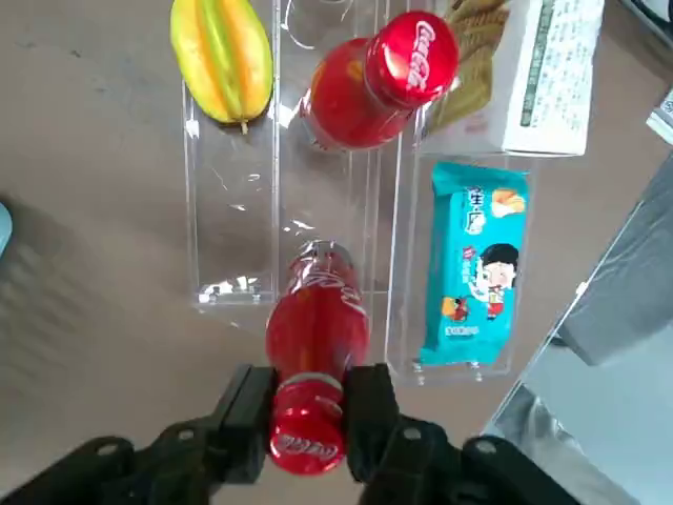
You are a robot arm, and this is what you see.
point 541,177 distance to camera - 42.9cm
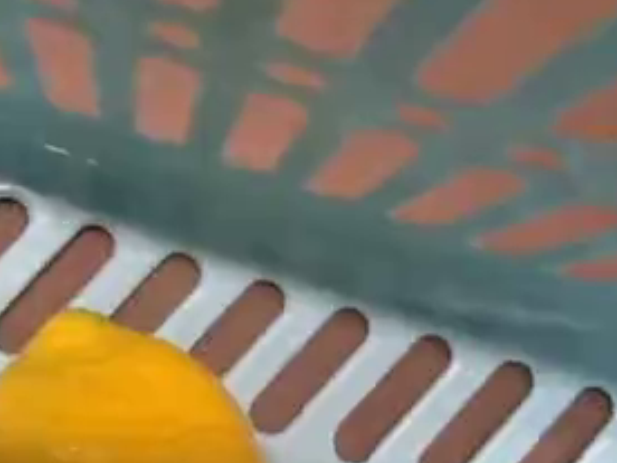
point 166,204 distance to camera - 21.0cm
